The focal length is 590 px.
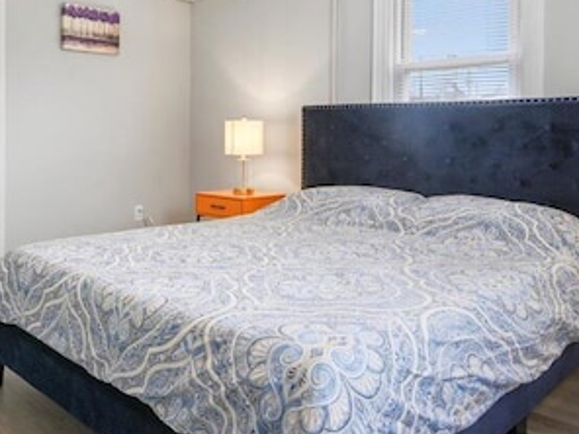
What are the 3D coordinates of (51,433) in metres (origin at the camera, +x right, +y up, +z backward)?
(-0.83, -0.75, -2.03)

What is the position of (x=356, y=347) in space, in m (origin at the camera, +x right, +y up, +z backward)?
(0.13, -0.28, -1.38)

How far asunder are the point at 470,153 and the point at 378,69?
2.68 feet

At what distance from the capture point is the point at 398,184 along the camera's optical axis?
3.50 m

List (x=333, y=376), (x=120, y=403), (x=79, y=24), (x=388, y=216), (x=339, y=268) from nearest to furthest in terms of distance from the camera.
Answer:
(x=333, y=376), (x=120, y=403), (x=339, y=268), (x=388, y=216), (x=79, y=24)

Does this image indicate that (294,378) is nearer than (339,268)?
Yes

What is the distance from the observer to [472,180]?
3.25 metres

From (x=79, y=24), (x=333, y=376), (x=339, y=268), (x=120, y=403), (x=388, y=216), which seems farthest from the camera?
(x=79, y=24)

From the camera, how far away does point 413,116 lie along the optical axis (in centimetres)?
343

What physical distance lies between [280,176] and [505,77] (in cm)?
161

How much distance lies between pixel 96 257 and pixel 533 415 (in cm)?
174

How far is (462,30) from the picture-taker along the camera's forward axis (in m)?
3.46

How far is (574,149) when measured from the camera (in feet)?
9.73

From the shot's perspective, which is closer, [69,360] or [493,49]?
[69,360]

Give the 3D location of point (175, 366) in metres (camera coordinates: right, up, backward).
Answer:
(-0.30, -0.37, -1.52)

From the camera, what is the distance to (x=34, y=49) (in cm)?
374

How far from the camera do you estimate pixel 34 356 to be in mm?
2044

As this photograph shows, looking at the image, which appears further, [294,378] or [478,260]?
[478,260]

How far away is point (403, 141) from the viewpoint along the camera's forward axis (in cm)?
347

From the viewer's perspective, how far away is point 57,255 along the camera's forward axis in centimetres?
210

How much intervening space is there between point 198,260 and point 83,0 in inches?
109

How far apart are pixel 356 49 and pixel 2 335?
2699 mm

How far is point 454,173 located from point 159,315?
214 centimetres
